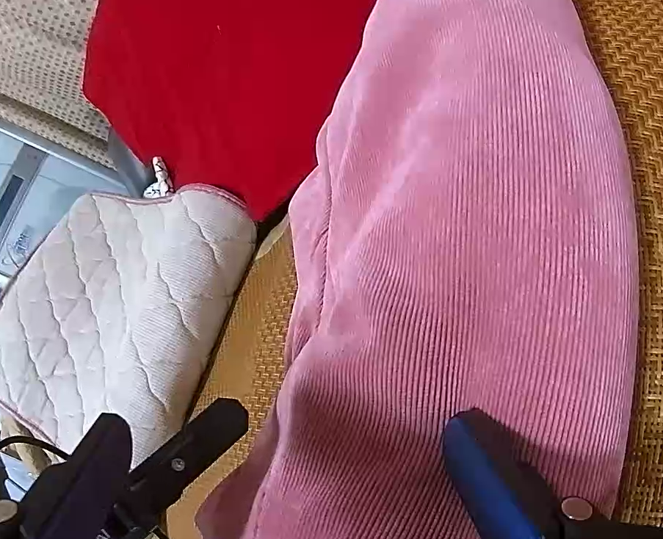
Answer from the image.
(1) Where along the depth axis is point <12, 181>, counting from the camera? In millimetres, please.
Solution: 1094
(2) Camera distance of point <421, 459>? In millimetres, please.
Solution: 115
(3) how far between point <573, 236> and point <585, 523>
In millimetres, please.
Solution: 80
(4) Which one is deeper in the image, point <585, 523> or point <471, 344>?
Solution: point <471, 344>
(5) From this vantage point, how far off is point <294, 526>? In millimetres, please.
Solution: 115
(6) Point <200, 327> closer than 200 millimeters to the lens?
Solution: No
